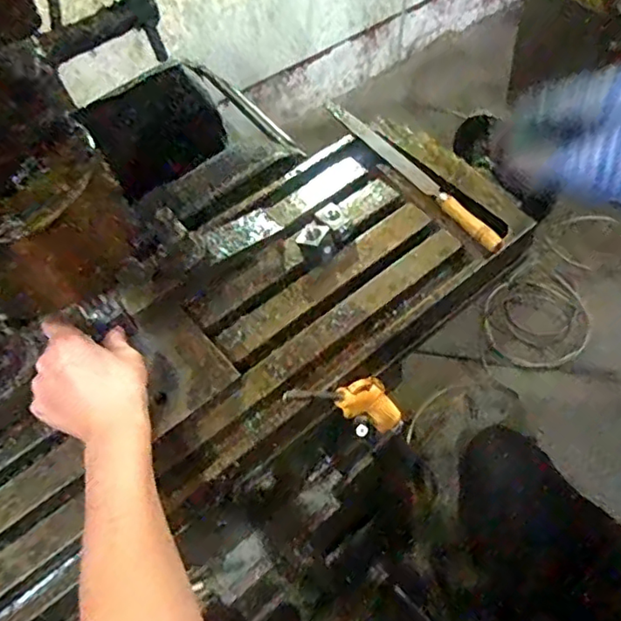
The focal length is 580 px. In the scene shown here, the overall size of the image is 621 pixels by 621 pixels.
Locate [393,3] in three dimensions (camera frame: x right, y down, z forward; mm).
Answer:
(291, -1046, 2015)

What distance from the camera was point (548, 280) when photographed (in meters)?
1.474

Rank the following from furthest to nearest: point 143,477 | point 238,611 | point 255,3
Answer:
point 255,3
point 238,611
point 143,477

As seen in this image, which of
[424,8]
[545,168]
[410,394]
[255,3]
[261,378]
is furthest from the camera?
[424,8]

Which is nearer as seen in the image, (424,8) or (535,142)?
(535,142)

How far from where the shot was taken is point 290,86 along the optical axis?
6.503ft

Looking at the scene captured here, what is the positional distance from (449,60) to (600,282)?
1222 millimetres

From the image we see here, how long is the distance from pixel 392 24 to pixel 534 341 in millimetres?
1257

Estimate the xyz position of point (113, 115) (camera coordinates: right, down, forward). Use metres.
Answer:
(-0.229, -0.229, 0.728)

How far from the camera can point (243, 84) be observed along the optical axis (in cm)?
187.2

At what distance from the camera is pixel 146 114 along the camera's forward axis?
0.747 metres

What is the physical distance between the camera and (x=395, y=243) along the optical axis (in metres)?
0.598

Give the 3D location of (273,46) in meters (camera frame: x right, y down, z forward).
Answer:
(-0.105, -0.818, 1.871)

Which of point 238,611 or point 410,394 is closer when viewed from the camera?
point 238,611

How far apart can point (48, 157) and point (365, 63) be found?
1889 millimetres

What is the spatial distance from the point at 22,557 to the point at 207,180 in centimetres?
39.2

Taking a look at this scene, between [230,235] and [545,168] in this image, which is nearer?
[545,168]

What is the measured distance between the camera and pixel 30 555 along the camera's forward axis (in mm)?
463

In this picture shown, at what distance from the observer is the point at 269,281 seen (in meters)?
0.586

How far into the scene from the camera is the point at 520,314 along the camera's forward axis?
148.0cm

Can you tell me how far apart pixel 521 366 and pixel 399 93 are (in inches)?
47.65

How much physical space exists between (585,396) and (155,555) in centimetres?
135.1

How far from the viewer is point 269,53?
1872 millimetres
